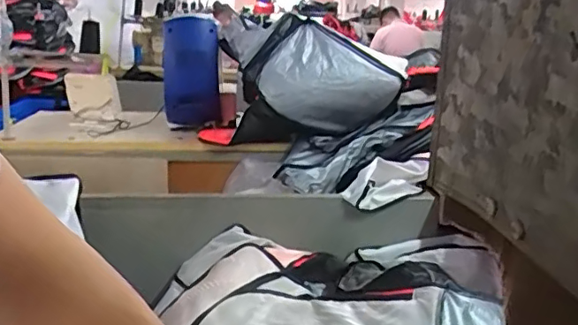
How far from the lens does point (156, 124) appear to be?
5.933 ft

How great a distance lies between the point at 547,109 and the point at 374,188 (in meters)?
1.042

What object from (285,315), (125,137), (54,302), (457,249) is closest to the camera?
(54,302)

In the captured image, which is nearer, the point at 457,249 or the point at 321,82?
the point at 457,249

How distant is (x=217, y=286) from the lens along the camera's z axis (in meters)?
1.116

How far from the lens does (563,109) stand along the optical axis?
214 mm

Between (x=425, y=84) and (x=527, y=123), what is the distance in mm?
1360

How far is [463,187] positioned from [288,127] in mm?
1223

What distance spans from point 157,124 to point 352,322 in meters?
1.091

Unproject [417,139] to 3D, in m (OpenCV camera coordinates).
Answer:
(0.320, -0.058, 1.392)

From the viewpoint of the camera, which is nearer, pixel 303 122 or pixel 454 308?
pixel 454 308

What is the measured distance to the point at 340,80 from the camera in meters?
1.430

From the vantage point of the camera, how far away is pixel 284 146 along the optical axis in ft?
5.070

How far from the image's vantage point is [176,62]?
5.261 feet

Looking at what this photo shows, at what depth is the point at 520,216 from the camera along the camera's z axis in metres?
0.248

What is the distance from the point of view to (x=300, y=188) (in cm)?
139.0

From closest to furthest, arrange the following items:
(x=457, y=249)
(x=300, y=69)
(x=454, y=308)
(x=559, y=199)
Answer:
(x=559, y=199), (x=454, y=308), (x=457, y=249), (x=300, y=69)

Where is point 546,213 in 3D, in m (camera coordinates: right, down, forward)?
(0.106, 0.021, 0.232)

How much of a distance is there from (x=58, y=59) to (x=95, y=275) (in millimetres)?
1445

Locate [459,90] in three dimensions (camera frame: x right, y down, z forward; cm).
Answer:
(9.2, -3.9, 30.1)

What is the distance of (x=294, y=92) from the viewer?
4.813 feet

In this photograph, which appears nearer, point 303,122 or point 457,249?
point 457,249

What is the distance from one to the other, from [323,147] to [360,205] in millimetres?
313
